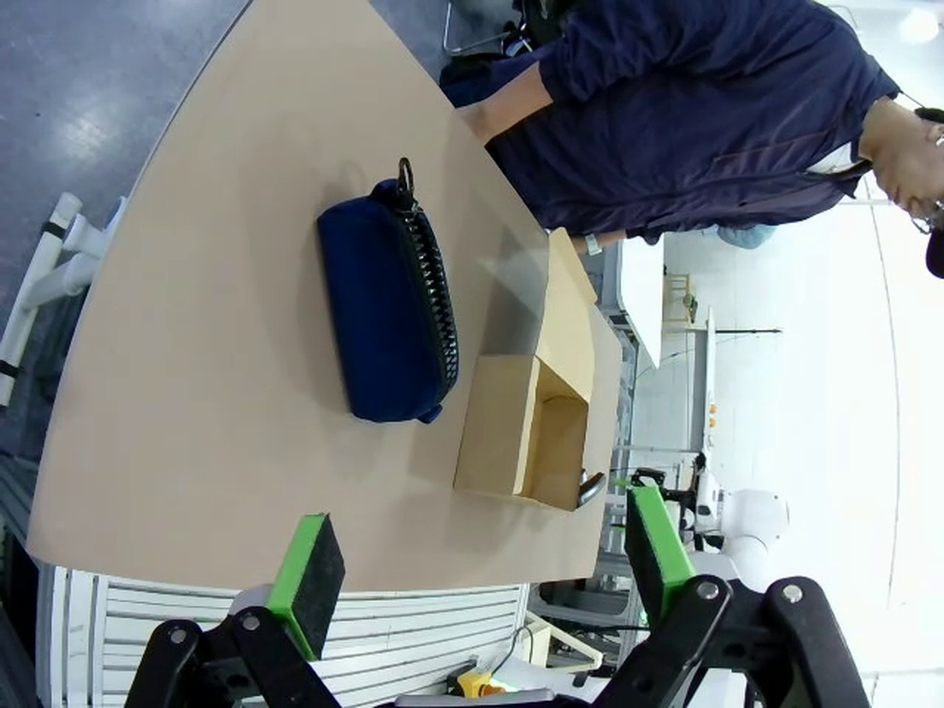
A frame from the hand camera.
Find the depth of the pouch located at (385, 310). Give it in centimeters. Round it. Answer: About 46cm
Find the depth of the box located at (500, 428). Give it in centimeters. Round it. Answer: About 66cm
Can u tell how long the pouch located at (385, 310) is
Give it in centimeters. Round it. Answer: About 21cm
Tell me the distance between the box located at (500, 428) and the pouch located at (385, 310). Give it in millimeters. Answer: About 265mm
